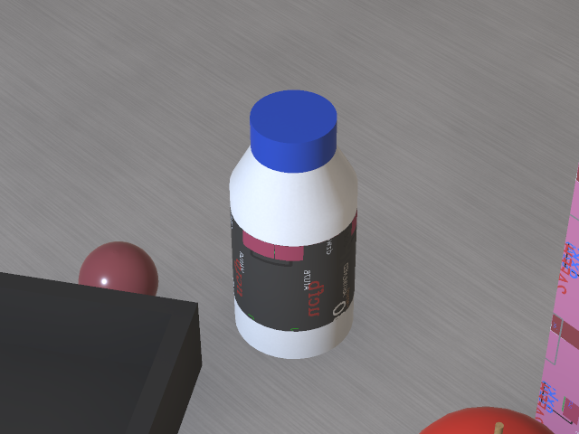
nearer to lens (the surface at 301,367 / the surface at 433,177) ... surface at 301,367
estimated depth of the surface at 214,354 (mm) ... 533
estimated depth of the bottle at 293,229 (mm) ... 487
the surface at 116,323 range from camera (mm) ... 513
